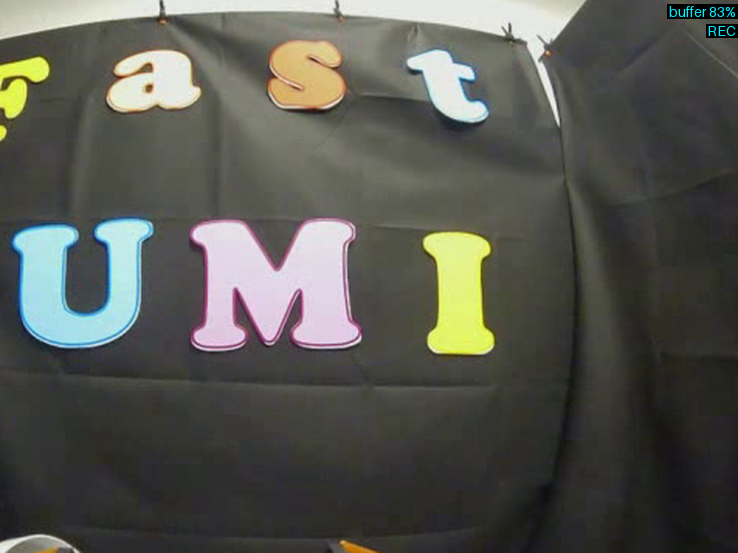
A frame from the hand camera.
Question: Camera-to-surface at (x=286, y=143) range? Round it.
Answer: About 117 cm

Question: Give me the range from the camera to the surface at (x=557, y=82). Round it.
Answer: About 127 cm

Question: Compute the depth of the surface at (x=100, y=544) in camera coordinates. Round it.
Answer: About 75 cm

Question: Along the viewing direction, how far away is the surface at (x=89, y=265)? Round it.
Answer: About 95 cm

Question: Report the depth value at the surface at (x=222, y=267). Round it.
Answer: About 101 cm

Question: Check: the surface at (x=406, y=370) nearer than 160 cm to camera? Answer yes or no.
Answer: Yes

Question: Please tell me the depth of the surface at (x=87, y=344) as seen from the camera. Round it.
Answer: About 89 cm

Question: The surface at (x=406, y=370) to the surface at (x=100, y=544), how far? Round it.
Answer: About 74 cm

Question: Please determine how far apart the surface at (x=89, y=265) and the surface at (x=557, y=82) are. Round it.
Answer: About 133 cm

